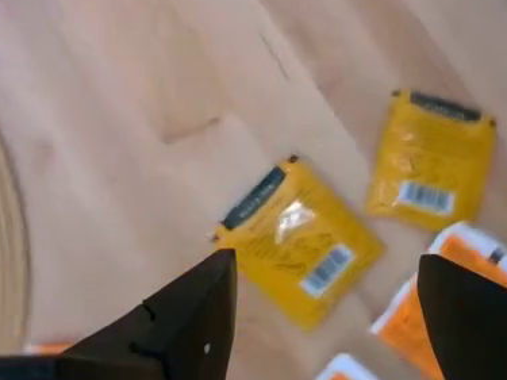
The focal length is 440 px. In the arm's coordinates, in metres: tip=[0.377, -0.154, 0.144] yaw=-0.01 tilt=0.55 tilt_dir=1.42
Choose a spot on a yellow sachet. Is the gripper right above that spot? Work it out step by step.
Yellow sachet: pixel (298, 245)
Spot straight below the gripper: (295, 276)
Offset right in the image ≈ 0.002 m
Offset up in the image ≈ 0.017 m
Image right, in the arm's axes = (cos(yaw), sin(yaw)) = (cos(-0.01), sin(-0.01)) = (1.000, -0.010)
Image up, in the arm's axes = (-sin(yaw), cos(yaw)) = (0.010, 1.000)
Move = offset right * image right + offset up * image up = 0.002 * (1.000, -0.010) + 0.017 * (0.010, 1.000) = (0.002, 0.017) m
New position = tip + move = (0.377, -0.154) + (0.002, 0.017) = (0.379, -0.137) m
Distance to move = sqrt(0.002^2 + 0.017^2) = 0.017 m
Lined up (within 0.02 m)? 0.017 < 0.02, so yes
